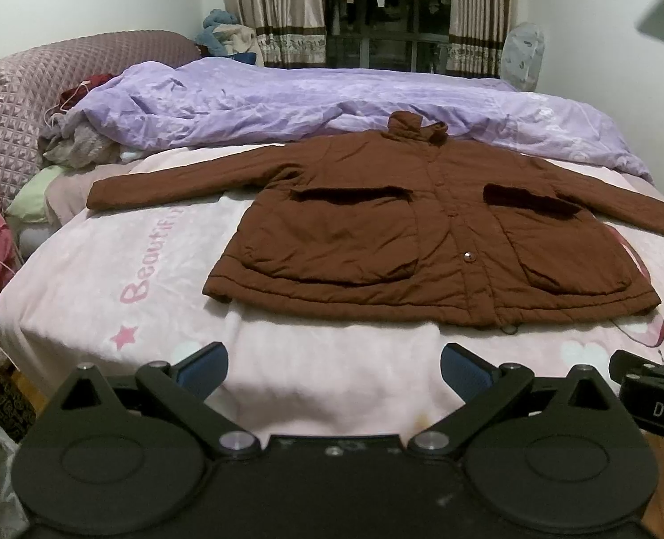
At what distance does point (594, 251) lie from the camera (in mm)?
350

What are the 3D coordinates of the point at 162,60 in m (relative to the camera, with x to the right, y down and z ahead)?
(-1.011, -1.220, 1.454)

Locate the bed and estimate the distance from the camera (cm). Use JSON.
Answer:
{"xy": [106, 286], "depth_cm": 35.3}

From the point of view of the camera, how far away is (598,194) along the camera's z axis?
1.586 feet

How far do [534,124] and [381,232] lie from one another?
79.1 cm

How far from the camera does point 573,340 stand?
272mm

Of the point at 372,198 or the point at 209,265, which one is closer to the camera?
the point at 209,265

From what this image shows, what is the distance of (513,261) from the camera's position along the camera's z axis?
344 millimetres

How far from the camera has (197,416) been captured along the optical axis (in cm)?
6.5

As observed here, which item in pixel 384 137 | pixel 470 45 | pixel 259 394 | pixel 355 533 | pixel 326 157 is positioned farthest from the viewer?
pixel 470 45

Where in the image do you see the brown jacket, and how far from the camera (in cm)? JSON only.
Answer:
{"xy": [417, 242], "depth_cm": 37.0}

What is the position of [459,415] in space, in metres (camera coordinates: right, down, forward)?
(0.029, 0.034, 0.067)

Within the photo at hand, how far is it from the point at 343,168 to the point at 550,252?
0.359 m

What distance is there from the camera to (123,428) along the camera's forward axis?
5.5 cm

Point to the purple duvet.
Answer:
(284, 104)

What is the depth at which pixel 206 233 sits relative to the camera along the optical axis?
441 mm

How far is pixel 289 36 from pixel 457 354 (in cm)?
276.6

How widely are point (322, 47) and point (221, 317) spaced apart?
265.0 cm

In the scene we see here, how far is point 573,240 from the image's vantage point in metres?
0.368

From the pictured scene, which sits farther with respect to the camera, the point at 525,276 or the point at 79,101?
the point at 79,101
